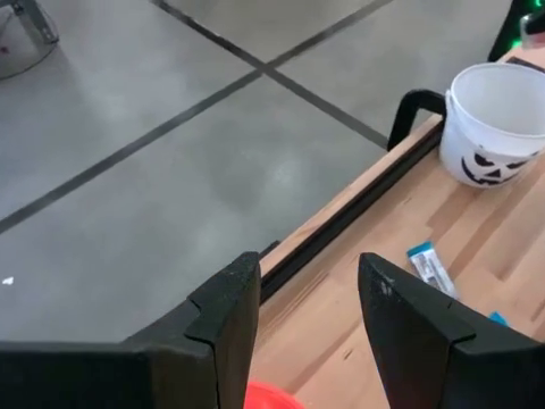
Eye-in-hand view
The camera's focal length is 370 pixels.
**Question:** Give the depth of the spot at pixel 9,199 relative to the camera. (in meters) Roughly is fine. Leave out the unit.
**Answer:** 1.7

**Question:** In this picture, how far from the camera is the spot at pixel 78,80 (meters)? Roughly is fine. Leave out the unit.
**Answer:** 2.2

**Question:** Please report the distance between the lens and the spot at pixel 218,65. (in meters) Roughly is fine. Leave out the unit.
**Answer:** 2.2

